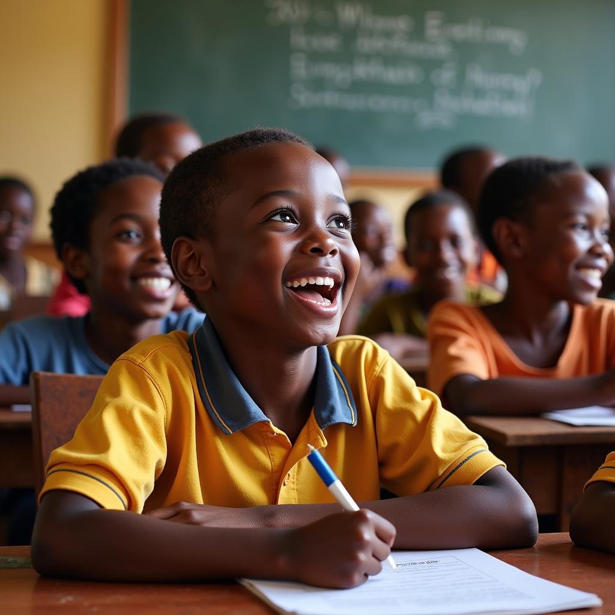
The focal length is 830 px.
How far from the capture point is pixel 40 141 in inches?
213

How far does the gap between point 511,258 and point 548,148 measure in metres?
3.98

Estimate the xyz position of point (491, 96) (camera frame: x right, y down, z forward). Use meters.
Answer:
(1.33, -1.52, 6.02)

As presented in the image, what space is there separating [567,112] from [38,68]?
12.2 feet

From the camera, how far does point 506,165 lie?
8.25 ft

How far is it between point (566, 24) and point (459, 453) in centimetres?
564

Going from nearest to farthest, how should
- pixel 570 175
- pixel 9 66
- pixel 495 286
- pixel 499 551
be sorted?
pixel 499 551, pixel 570 175, pixel 495 286, pixel 9 66

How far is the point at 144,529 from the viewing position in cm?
90

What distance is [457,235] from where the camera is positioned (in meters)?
3.59

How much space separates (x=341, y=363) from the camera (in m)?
1.30

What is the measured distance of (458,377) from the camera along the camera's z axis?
6.84 feet

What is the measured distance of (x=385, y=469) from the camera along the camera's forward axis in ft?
4.06

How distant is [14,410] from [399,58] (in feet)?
15.2

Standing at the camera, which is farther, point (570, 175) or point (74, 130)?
point (74, 130)

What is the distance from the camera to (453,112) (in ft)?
19.6

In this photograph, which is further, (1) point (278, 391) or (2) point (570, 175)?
(2) point (570, 175)

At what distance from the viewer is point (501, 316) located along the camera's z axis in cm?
235

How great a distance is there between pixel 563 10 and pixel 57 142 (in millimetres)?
3695

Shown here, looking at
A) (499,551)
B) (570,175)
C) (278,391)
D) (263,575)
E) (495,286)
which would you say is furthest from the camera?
(495,286)

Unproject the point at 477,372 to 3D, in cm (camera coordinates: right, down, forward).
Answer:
(44, 17, 212)

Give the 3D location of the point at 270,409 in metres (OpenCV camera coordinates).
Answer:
(-0.06, 0.15, 1.25)

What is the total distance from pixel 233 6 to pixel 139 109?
0.95 m

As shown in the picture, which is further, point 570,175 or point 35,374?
point 570,175
